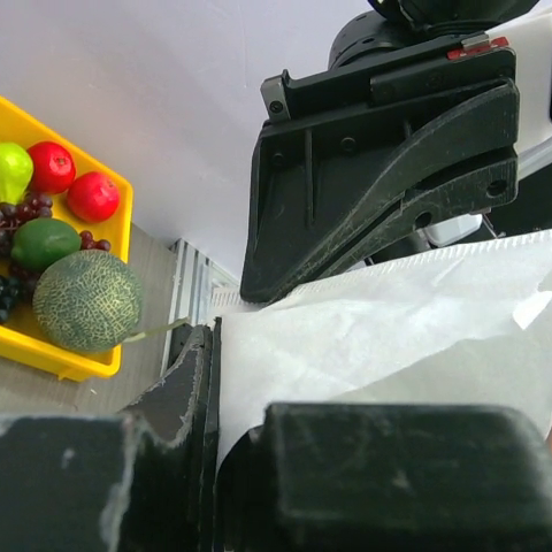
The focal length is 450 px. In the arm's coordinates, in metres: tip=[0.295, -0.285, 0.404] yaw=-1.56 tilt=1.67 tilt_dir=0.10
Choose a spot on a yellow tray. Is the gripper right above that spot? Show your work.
Yellow tray: pixel (20, 342)
Going straight down, the gripper lands at: (222, 333)
Gap right in the image ≈ 0.019 m (measured parallel to the ground, though from here the point appears left of the landing spot)
Gap up in the image ≈ 0.201 m
Image right, in the arm's axes = (cos(yaw), sin(yaw)) = (cos(-1.56), sin(-1.56)) = (0.011, -1.000)
Image up, in the arm's axes = (-sin(yaw), cos(yaw)) = (1.000, 0.011)
Move = gap right · image right + gap up · image up = 0.019 · (0.011, -1.000) + 0.201 · (1.000, 0.011) = (0.201, -0.017) m
New position = tip + move = (0.295, -0.285) + (0.201, -0.017) = (0.496, -0.302) m
Length of the move = √(0.201² + (-0.017)²) = 0.202 m
Lined up (within 0.02 m)? 0.202 ≥ 0.02, so no
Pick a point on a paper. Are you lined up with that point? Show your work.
Paper: pixel (436, 344)
Going straight down, the gripper lands at: (222, 333)
Gap right in the image ≈ 0.033 m
Gap up in the image ≈ -0.017 m
Image right, in the arm's axes = (cos(yaw), sin(yaw)) = (cos(-1.56), sin(-1.56)) = (0.011, -1.000)
Image up, in the arm's axes = (-sin(yaw), cos(yaw)) = (1.000, 0.011)
Move = gap right · image right + gap up · image up = 0.033 · (0.011, -1.000) + (-0.017) · (1.000, 0.011) = (-0.017, -0.033) m
New position = tip + move = (0.295, -0.285) + (-0.017, -0.033) = (0.278, -0.318) m
Length of the move = √((-0.017)² + (-0.033)²) = 0.037 m
Lined up (within 0.02 m)? 0.037 ≥ 0.02, so no
